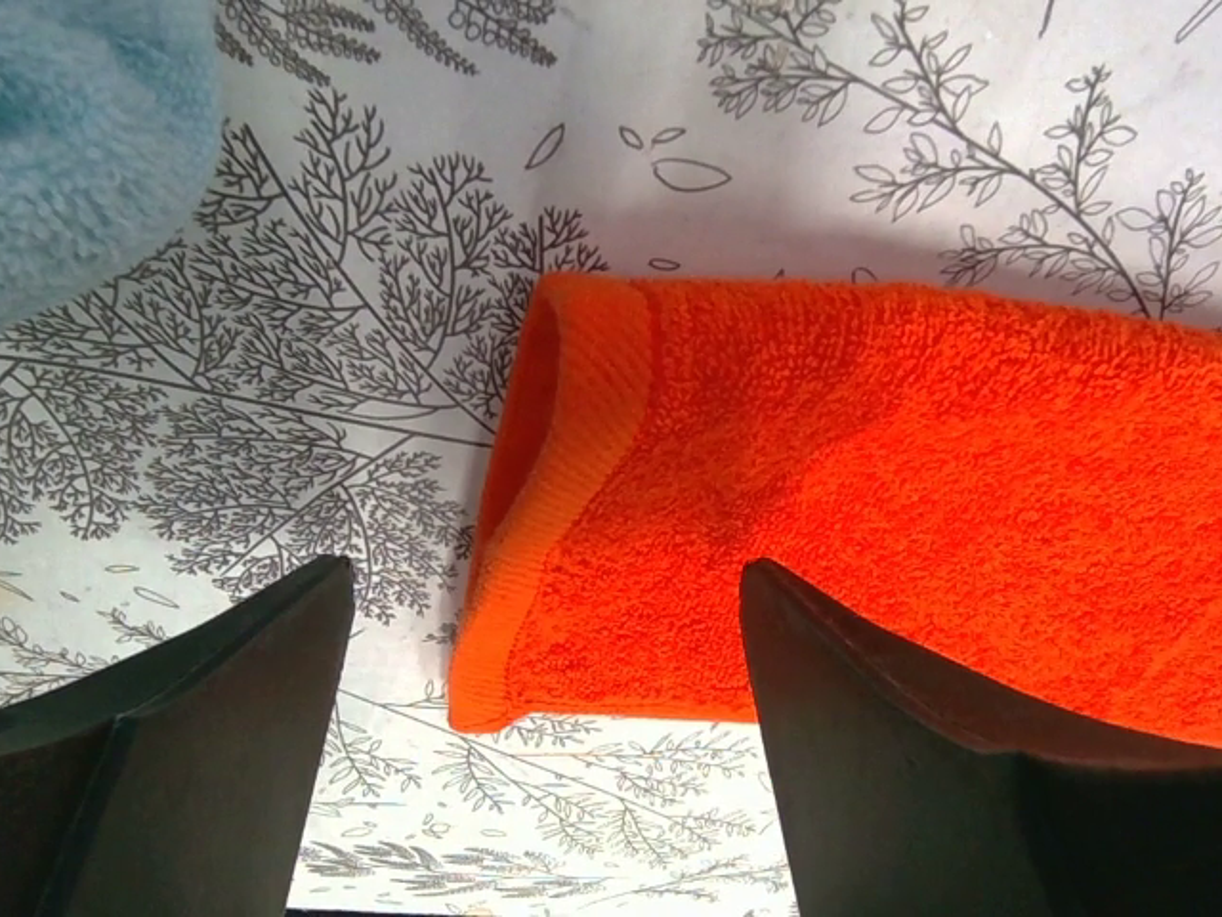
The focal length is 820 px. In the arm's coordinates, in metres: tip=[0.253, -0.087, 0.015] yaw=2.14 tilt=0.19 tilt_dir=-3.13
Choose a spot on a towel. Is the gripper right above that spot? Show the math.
Towel: pixel (1058, 482)
Where the gripper would land: (544, 574)
Error right in the image ≈ 0.095 m
Error up in the image ≈ 0.011 m
Image right, in the arm's axes = (cos(yaw), sin(yaw)) = (cos(2.14), sin(2.14)) = (-0.539, 0.842)
Image up, in the arm's axes = (-sin(yaw), cos(yaw)) = (-0.842, -0.539)
Move = error right × image right + error up × image up = 0.095 × (-0.539, 0.842) + 0.011 × (-0.842, -0.539) = (-0.060, 0.074) m
Target = tip + move = (0.253, -0.087) + (-0.060, 0.074) = (0.193, -0.013) m
Distance to move = √((-0.060)² + 0.074²) = 0.095 m
Lined up (within 0.02 m)? 0.095 ≥ 0.02, so no
